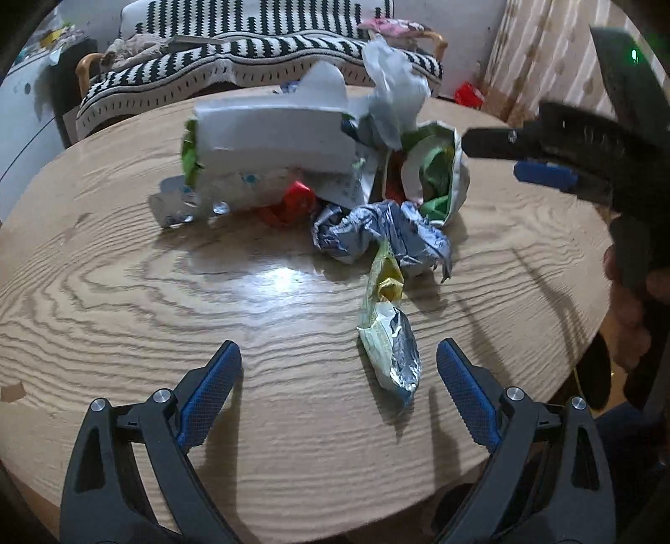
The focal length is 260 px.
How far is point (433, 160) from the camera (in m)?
0.167
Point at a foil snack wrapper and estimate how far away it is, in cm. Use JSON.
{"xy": [390, 343], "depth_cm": 11.3}
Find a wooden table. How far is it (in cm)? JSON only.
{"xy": [126, 293], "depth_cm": 12.5}
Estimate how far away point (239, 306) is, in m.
0.135
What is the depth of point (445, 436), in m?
0.107
